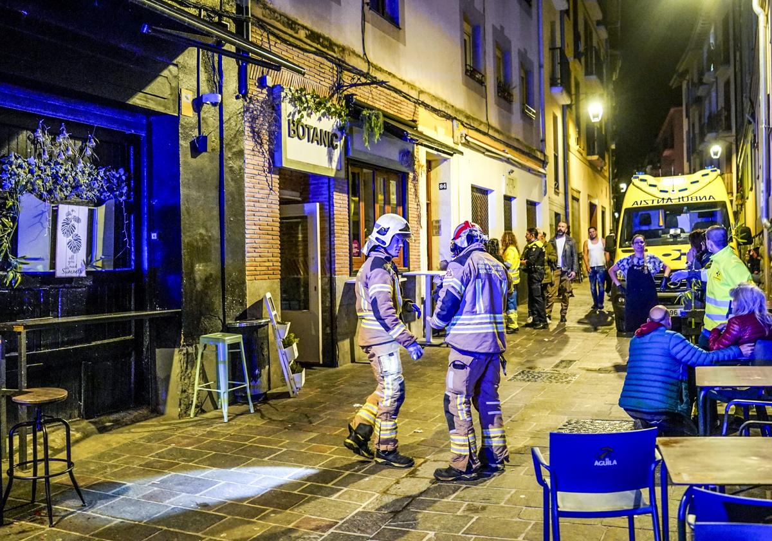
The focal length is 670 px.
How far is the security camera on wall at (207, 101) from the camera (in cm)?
763.3
